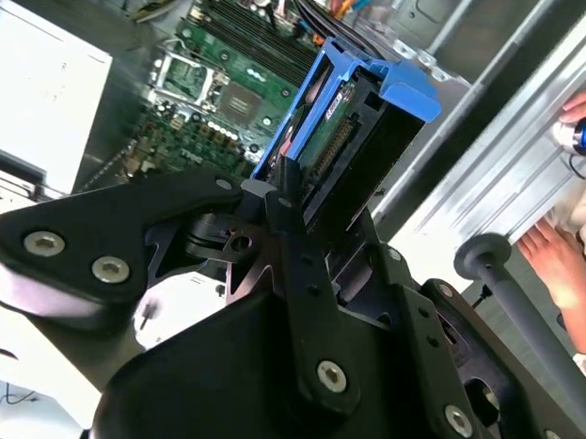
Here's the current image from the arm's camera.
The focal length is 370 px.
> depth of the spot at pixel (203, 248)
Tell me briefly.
Around 11cm.
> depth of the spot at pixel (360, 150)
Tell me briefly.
Around 12cm.
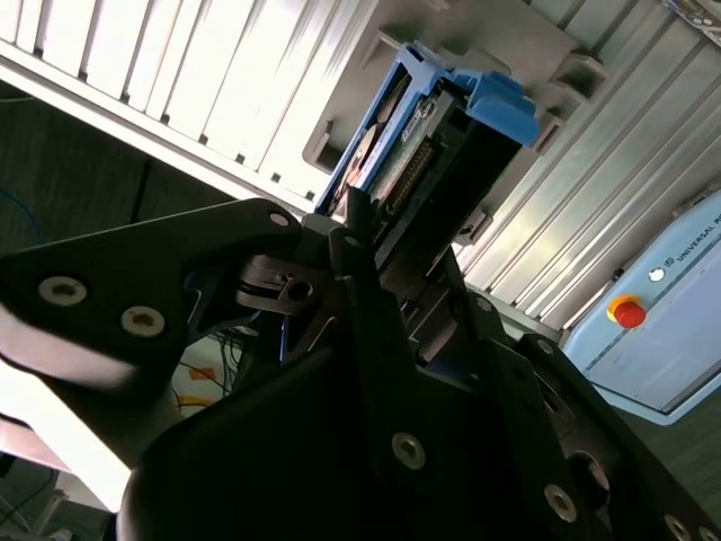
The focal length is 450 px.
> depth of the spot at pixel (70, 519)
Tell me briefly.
Around 189cm.
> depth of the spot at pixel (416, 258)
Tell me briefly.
Around 13cm.
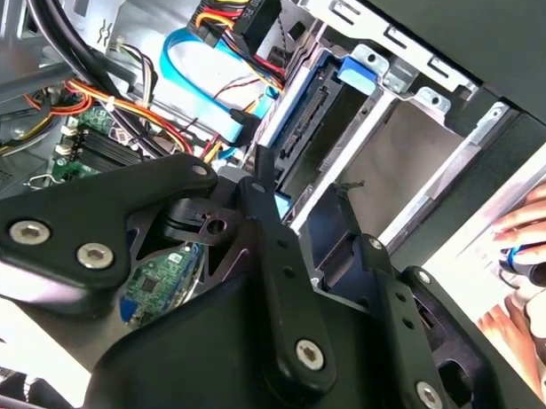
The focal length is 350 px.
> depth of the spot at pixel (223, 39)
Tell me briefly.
Around 18cm.
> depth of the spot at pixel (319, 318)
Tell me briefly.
Around 7cm.
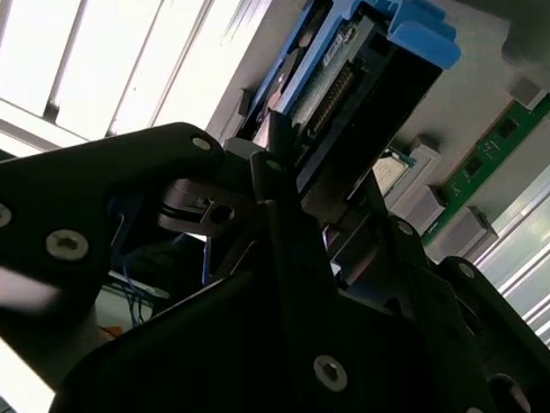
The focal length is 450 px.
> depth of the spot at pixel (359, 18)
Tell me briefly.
Around 13cm.
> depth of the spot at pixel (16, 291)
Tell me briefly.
Around 7cm.
